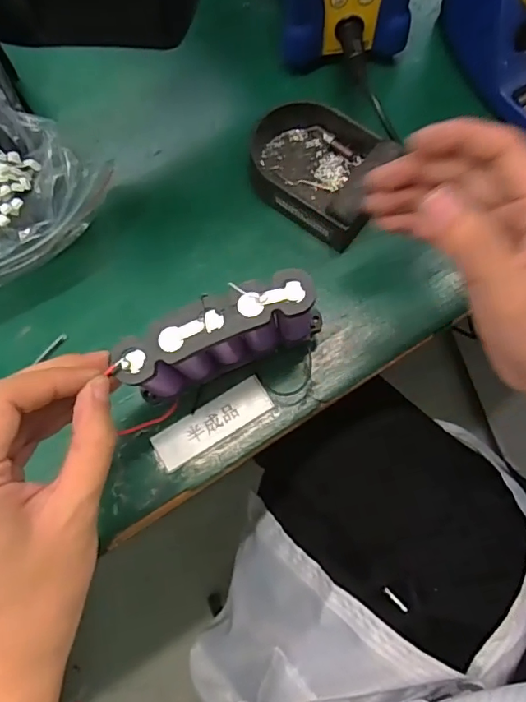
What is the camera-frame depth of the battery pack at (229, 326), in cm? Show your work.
Edge pixels: (115, 378), (315, 292)
Physical size across the line of sight ≈ 12.4 cm
Size in pixels = √((315 − 115)² + (378 − 292)²) = 218 px
Focal length ≈ 510 px
Distance = focal length × physical size ÷ size in pixels = 510 × 12.4 ÷ 218 = 29.0 cm
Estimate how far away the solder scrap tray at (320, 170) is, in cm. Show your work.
Edge pixels: (249, 156), (367, 218)
Physical size across the line of sight ≈ 9.6 cm
Size in pixels = √((367 − 249)² + (218 − 156)²) = 133 px
Distance = focal length × physical size ÷ size in pixels = 510 × 9.6 ÷ 133 = 36.8 cm
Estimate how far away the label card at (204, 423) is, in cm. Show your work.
Edge pixels: (156, 457), (266, 390)
Physical size across the line of sight ≈ 8.5 cm
Size in pixels = √((266 − 156)² + (457 − 390)²) = 129 px
Distance = focal length × physical size ÷ size in pixels = 510 × 8.5 ÷ 129 = 33.6 cm
